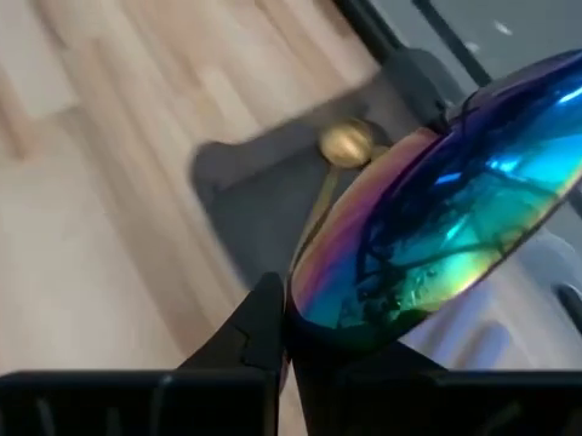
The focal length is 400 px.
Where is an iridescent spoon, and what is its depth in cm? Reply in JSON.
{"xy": [446, 201], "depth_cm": 6.4}
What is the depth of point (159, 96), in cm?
32.7
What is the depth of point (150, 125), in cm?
31.9
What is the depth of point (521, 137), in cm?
6.2
